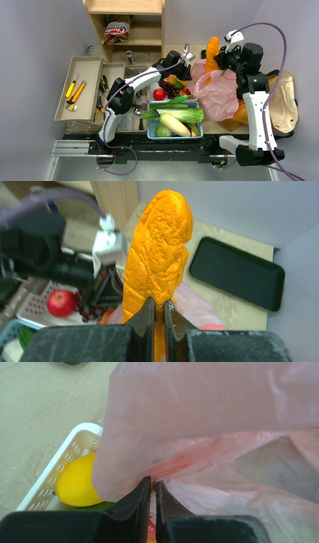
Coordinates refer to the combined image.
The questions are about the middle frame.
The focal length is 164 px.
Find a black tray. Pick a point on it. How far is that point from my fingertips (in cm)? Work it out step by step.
Where the fingertips would meet: at (160, 302), depth ≈ 14.8 cm
Black tray: at (237, 273), depth ≈ 56.8 cm
Forward = object depth - fingertip depth = 56.8 - 14.8 = 42.0 cm
Right of the fingertips ≈ 26.2 cm
Down from the fingertips ≈ -2.7 cm
Straight-line distance = √(forward² + right² + down²) = √(42.0² + 26.2² + (-2.7)²) = 49.6 cm
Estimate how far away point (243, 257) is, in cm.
59.4
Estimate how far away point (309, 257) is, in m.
0.485
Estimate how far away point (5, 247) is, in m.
0.197
